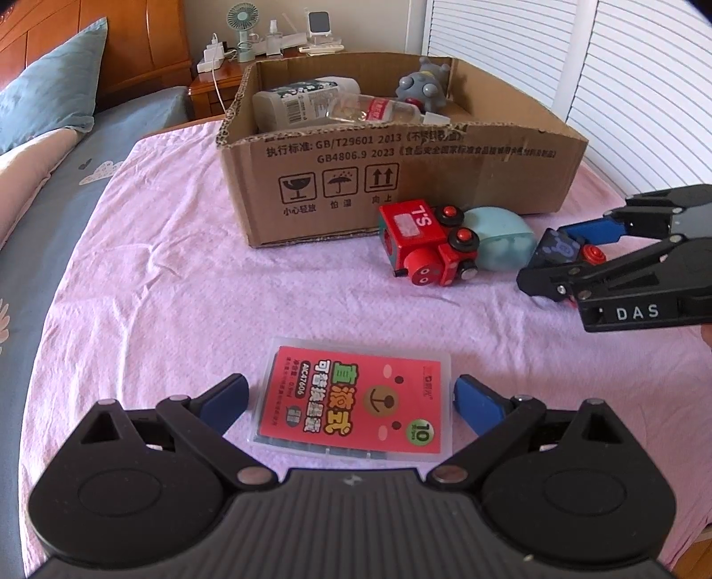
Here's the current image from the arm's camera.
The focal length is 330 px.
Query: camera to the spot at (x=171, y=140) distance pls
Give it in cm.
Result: 32.3 centimetres
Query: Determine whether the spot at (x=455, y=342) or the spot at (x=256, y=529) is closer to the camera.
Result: The spot at (x=256, y=529)
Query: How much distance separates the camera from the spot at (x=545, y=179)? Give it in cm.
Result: 20.3 centimetres
